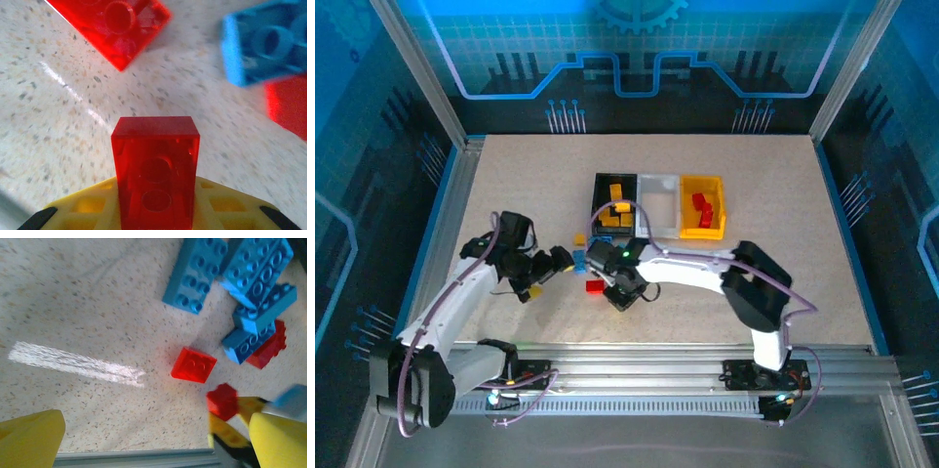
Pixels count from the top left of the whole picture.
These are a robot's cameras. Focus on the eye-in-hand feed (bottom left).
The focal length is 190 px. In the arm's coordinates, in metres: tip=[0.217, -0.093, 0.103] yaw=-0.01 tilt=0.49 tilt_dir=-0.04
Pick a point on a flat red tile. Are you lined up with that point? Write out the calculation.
Flat red tile: at (193, 364)
Where the gripper would land: (106, 347)
Error right in the image: about 0.081 m
Error up in the image: about -0.028 m
Image right, in the arm's axes = (cos(yaw), sin(yaw)) = (cos(-0.01), sin(-0.01)) = (1.000, -0.010)
Image up, in the arm's axes = (-sin(yaw), cos(yaw)) = (0.010, 1.000)
Move = error right * image right + error up * image up = 0.081 * (1.000, -0.010) + (-0.028) * (0.010, 1.000) = (0.081, -0.029) m
New position = tip + move = (0.217, -0.093) + (0.081, -0.029) = (0.298, -0.122) m
Distance to move = sqrt(0.081^2 + (-0.029)^2) = 0.086 m
Lined up (within 0.02 m)? 0.086 >= 0.02, so no
